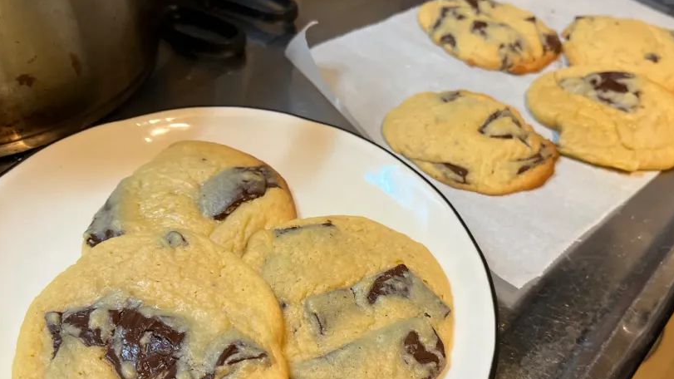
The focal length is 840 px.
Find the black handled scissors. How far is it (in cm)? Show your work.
Position in the image: (217, 12)
Edge pixels: (164, 12), (297, 12)
Size in pixels = 297 − 164 = 133 px
Physical size ≈ 7.2 cm
Distance from the camera = focal length × physical size / size in pixels = 840 × 7.2 / 133 = 45.5 cm
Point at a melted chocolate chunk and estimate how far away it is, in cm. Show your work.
Position in the image: (150, 354)
Edge pixels: (46, 314), (268, 361)
Size in pixels = √((268 − 46)² + (361 − 314)²) = 227 px
Physical size ≈ 7.4 cm
Distance from the camera = focal length × physical size / size in pixels = 840 × 7.4 / 227 = 27.4 cm
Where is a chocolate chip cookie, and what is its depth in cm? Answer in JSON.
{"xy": [150, 372], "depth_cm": 27.1}
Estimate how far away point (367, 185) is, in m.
0.367
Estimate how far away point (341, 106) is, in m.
0.433
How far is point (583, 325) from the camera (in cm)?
35.3
